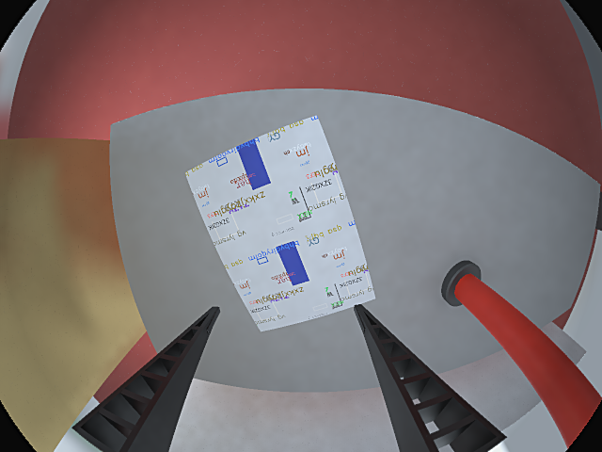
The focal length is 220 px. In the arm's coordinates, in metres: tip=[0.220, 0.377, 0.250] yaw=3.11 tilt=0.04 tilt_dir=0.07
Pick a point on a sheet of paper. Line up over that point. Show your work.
Sheet of paper: pixel (283, 226)
Where the gripper would land: (295, 238)
Error right in the picture ≈ -0.017 m
Error up in the picture ≈ 0.017 m
Picture right, in the arm's axes = (cos(yaw), sin(yaw)) = (cos(3.11), sin(3.11)) = (-1.000, 0.032)
Picture up, in the arm's axes = (-sin(yaw), cos(yaw)) = (-0.032, -1.000)
Move = error right * picture right + error up * picture up = -0.017 * (-1.000, 0.032) + 0.017 * (-0.032, -1.000) = (0.016, -0.018) m
New position = tip + move = (0.220, 0.377) + (0.016, -0.018) = (0.236, 0.359) m
Length of the move = sqrt(0.016^2 + (-0.018)^2) = 0.024 m
Lined up to begin with (within 0.02 m)? 0.024 >= 0.02, so no
